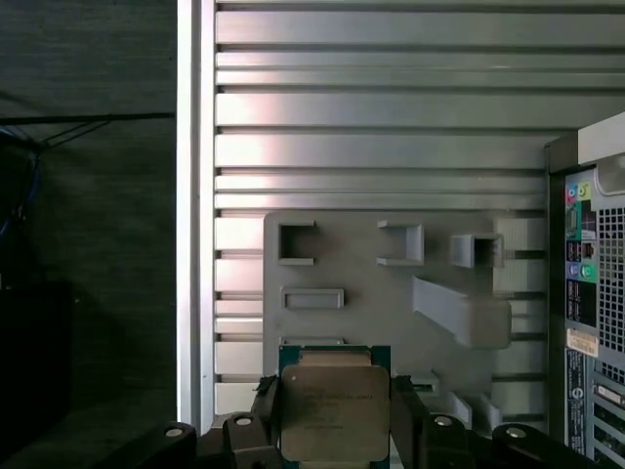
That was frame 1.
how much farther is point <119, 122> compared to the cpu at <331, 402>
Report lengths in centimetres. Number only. 106.3
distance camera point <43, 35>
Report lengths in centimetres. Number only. 123.0
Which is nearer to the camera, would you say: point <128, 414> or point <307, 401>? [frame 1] point <307, 401>
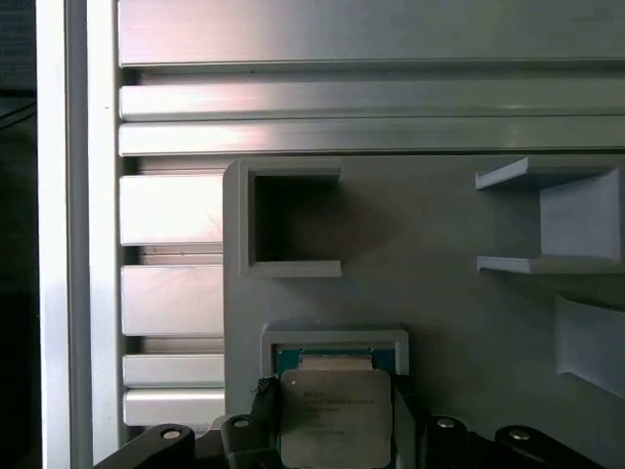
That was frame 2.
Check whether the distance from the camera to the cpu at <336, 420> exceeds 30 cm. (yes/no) no
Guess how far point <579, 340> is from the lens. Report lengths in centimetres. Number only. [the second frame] 15.3
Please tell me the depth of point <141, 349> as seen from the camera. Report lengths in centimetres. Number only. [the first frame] 119.9
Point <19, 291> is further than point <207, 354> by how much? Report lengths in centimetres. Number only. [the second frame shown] 83.3
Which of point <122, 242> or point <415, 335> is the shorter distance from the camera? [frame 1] point <415, 335>
